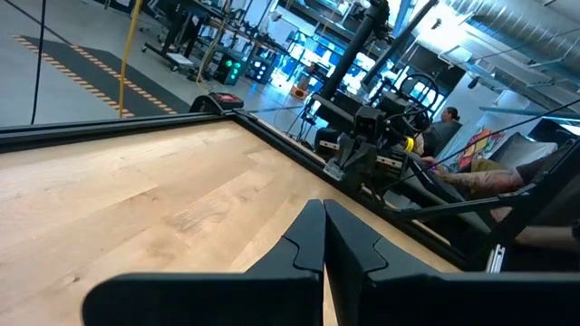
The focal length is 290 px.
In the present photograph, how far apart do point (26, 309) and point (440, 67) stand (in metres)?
5.763

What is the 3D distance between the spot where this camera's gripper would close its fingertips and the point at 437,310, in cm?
7.4

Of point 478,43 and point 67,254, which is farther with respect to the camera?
point 478,43

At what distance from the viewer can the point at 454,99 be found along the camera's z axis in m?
5.009

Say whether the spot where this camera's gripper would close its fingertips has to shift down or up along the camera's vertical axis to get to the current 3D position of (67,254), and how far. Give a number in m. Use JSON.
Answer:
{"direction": "down", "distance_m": 0.055}

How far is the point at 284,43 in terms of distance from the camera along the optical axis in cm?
496.2

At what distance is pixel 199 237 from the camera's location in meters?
0.344

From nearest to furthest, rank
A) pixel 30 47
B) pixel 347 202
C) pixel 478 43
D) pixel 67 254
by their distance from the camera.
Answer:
pixel 67 254, pixel 347 202, pixel 30 47, pixel 478 43

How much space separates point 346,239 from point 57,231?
0.289m

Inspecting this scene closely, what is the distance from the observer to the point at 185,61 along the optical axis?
4.398m

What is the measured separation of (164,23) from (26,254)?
5.138 metres

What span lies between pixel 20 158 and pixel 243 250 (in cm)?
25.6

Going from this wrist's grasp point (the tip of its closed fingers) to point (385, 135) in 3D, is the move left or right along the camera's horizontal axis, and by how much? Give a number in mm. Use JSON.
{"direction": "right", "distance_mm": 186}

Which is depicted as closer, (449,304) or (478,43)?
(449,304)

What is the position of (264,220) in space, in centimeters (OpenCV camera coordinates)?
(-4.3, 8.3, 45.1)

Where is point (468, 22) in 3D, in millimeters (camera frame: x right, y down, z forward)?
(2319, -1901, 3833)

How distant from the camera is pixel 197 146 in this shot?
1.782ft

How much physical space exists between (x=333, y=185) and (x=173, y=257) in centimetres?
51.8

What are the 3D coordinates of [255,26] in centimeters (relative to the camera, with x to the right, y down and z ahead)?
(-61.6, -230.8, 483.7)

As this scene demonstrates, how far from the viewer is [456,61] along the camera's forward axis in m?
4.869

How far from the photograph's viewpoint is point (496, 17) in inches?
143.25

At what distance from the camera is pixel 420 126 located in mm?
638

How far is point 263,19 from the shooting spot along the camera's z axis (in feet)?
15.999

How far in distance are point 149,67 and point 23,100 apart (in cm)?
207.9

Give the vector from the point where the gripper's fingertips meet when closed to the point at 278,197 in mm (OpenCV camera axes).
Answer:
(-35, 39, 431)

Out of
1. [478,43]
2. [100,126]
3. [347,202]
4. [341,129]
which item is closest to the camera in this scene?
[100,126]
